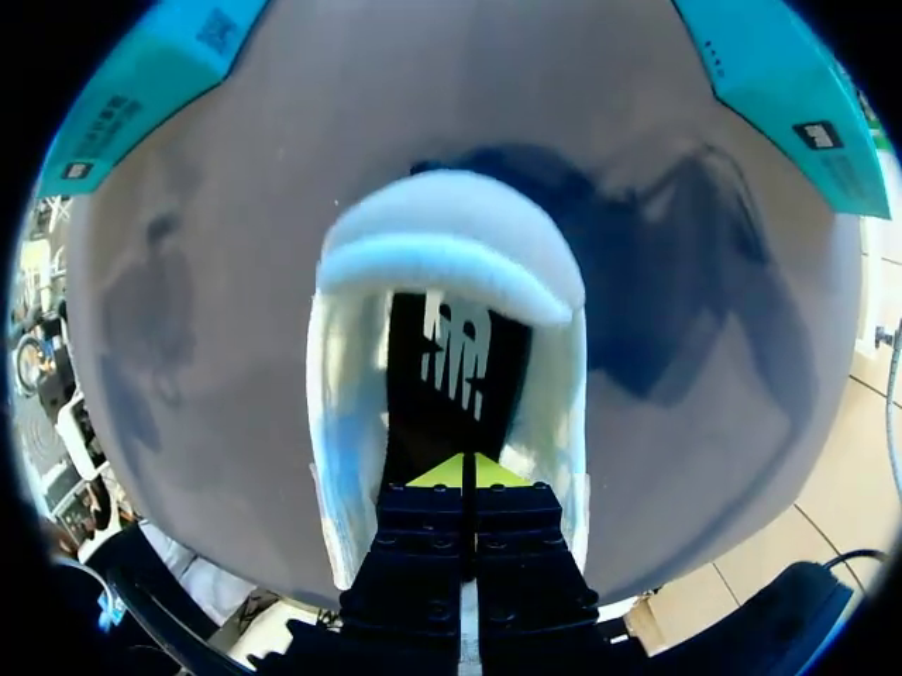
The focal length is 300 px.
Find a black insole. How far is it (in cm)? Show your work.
Position in the image: (443, 416)
Opposite edges: (388, 389), (518, 396)
Size in the image = √((518 − 388)² + (396 − 389)²) = 130 px
Real size ≈ 5.5 cm
Distance = focal length × real size ÷ size in the image = 300 × 5.5 ÷ 130 = 12.7 cm
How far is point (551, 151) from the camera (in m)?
0.14
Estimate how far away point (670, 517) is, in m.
0.23
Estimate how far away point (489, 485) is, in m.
0.09
